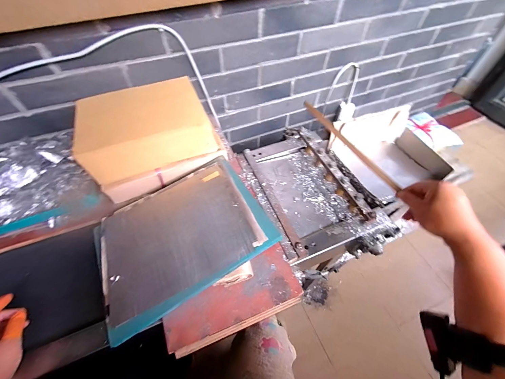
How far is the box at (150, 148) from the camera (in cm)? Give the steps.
Edge pixels: (75, 161), (201, 101)
Actual size ≈ 31.5 cm
Size in pixels = √((201 - 75)² + (161 - 101)²) = 140 px
Focal length ≈ 230 px
Depth = focal length · actual size / size in pixels = 230 · 31.5 / 140 = 51.8 cm
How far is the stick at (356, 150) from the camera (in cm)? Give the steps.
Edge pixels: (304, 102), (399, 191)
Actual size ≈ 25.7 cm
Size in pixels = √((399 - 304)² + (191 - 102)²) = 130 px
Depth = focal length · actual size / size in pixels = 230 · 25.7 / 130 = 45.5 cm
